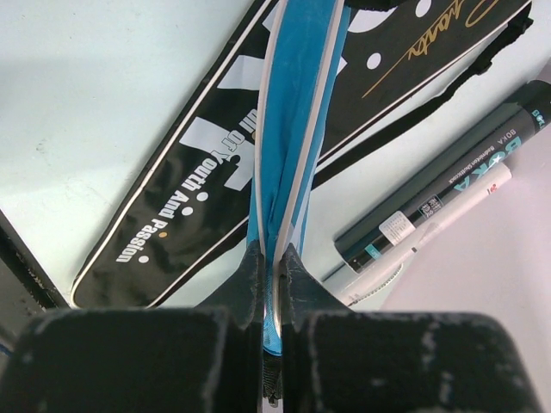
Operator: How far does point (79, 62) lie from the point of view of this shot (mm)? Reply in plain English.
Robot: The depth of point (79, 62) is 228 mm.
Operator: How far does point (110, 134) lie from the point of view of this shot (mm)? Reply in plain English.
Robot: The depth of point (110, 134) is 274 mm.
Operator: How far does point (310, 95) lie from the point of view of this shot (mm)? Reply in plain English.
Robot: The depth of point (310, 95) is 120 mm.
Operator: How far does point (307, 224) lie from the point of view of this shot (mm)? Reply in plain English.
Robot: The depth of point (307, 224) is 507 mm.
